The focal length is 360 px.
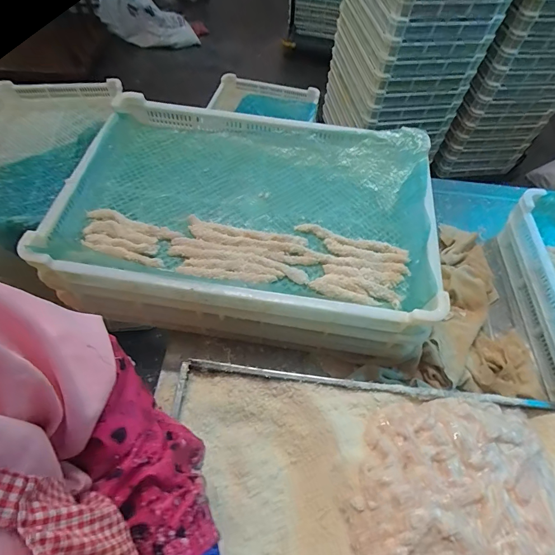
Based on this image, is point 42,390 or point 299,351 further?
point 299,351

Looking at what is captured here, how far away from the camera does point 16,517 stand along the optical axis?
0.647 ft

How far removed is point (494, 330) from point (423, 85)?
1111 millimetres

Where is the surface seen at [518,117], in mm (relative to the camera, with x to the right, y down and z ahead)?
(1083, -718, 1613)

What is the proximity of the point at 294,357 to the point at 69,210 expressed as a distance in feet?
1.45

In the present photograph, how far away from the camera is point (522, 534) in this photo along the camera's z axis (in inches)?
15.78

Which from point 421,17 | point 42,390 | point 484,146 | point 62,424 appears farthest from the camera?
point 484,146

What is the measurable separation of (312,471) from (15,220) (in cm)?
95.1

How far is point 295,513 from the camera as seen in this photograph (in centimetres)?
47.1

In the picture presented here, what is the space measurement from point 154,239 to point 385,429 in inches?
17.32

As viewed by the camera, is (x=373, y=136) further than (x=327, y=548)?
Yes

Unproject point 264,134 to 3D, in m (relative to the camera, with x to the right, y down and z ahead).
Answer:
(-0.026, -0.284, 0.712)

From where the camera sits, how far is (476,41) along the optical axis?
1.27 meters

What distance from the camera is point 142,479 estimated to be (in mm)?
304

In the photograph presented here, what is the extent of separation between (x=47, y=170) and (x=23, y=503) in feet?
3.62

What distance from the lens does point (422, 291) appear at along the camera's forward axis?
0.50 metres

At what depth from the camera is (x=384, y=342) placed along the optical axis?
541 millimetres

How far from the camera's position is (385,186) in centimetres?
64.7

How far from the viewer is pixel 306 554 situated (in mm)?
445

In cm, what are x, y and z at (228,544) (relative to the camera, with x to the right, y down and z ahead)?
(-6.1, 33.0, 44.3)

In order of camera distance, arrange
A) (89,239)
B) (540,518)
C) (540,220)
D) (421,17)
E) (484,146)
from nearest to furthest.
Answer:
(540,518), (89,239), (540,220), (421,17), (484,146)

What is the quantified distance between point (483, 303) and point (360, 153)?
356 mm

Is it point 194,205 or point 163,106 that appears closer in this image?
point 194,205
